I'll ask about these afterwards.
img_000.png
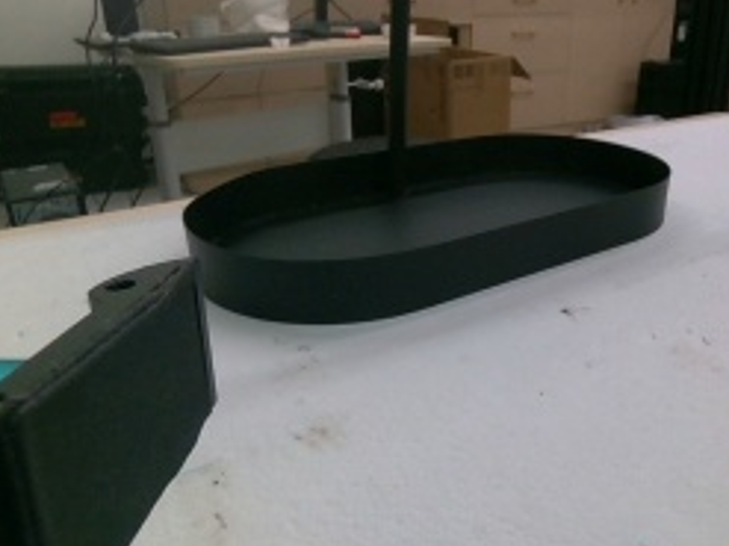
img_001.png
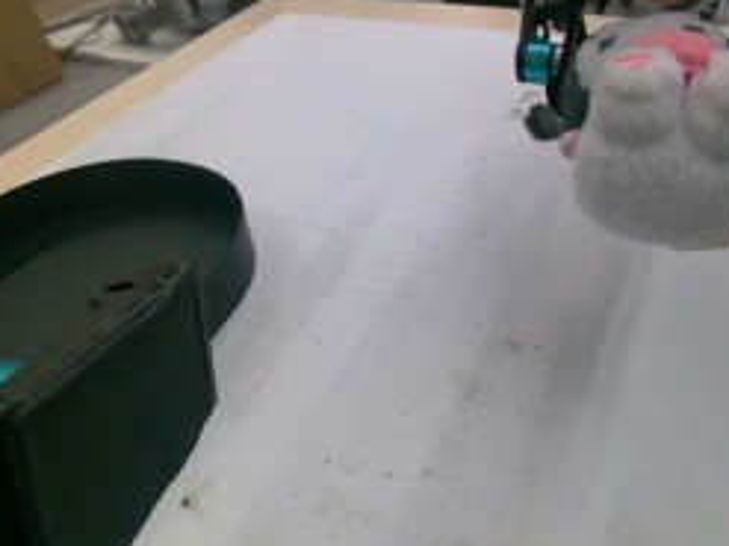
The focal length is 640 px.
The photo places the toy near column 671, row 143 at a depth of 14.5 cm.
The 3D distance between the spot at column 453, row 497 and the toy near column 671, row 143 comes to 15.0 cm.
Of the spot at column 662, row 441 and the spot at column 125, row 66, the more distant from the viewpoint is the spot at column 125, row 66.
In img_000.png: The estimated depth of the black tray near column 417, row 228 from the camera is 37.7 cm.
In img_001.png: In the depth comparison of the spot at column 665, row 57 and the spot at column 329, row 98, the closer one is the spot at column 665, row 57.
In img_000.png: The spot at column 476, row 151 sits 45.8 cm from the camera.
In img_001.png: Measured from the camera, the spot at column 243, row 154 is 44.4 cm away.
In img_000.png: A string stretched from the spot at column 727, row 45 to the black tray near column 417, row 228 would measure 132.8 cm.
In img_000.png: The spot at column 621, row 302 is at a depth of 28.3 cm.
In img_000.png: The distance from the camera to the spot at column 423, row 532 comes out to 17.3 cm.
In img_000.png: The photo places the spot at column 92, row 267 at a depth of 35.3 cm.
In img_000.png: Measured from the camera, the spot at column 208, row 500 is 19.2 cm away.
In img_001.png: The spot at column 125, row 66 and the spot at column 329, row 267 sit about 225.9 cm from each other.
